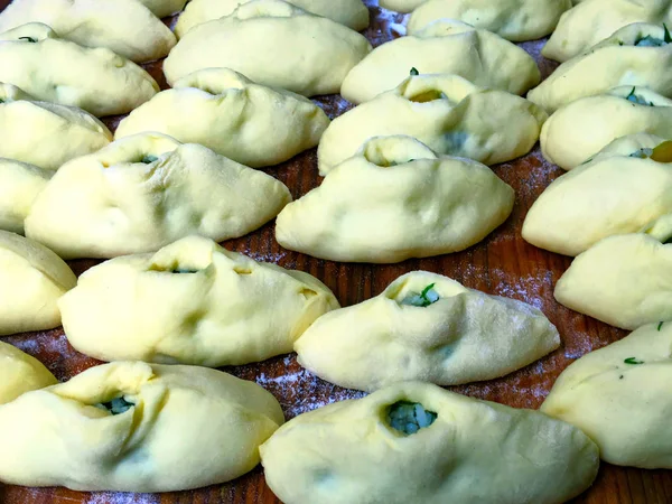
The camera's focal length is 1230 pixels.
The estimated width of the raw dough pastry near [192, 308] is 51 mm.
The longest side of the pastry opening near [409, 417] is approximately 18 mm.
The overall length of the raw dough pastry near [192, 308] works out to 110 mm.
